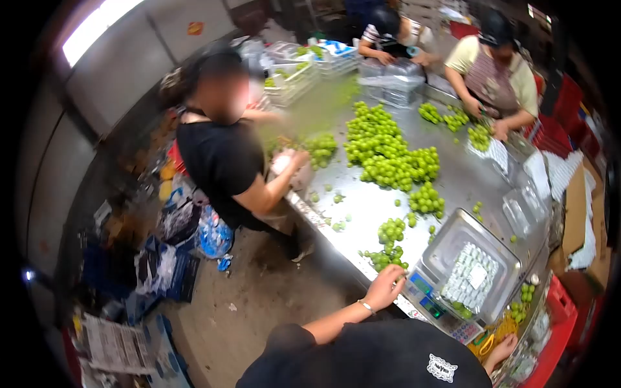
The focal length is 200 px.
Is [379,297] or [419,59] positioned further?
[419,59]

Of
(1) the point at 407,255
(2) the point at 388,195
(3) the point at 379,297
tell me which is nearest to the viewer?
(3) the point at 379,297

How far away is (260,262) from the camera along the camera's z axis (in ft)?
5.15

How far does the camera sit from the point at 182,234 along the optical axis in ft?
5.51

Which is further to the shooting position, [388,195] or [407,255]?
[388,195]

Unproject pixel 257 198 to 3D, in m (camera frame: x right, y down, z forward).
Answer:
(-0.182, -0.013, 0.571)

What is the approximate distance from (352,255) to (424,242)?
0.26 m

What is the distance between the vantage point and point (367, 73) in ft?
3.08

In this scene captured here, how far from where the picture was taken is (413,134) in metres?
1.11

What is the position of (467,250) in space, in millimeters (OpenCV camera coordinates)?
(378, 122, 387)

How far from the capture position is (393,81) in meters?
0.86

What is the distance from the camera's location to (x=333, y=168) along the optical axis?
2.807ft

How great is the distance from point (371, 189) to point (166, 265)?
176.9 centimetres

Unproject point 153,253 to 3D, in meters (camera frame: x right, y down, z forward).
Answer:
(-1.927, 0.604, 1.669)

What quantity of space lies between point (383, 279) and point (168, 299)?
2.15 m

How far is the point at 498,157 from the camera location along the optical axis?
0.60 meters

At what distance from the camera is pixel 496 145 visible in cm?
64.0

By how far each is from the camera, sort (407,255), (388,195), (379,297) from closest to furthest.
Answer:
(379,297)
(407,255)
(388,195)

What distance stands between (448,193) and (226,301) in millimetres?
1728

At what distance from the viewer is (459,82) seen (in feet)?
2.23

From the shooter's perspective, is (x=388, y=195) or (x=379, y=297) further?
(x=388, y=195)

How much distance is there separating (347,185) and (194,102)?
64.1 cm

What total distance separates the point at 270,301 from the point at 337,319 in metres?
1.16
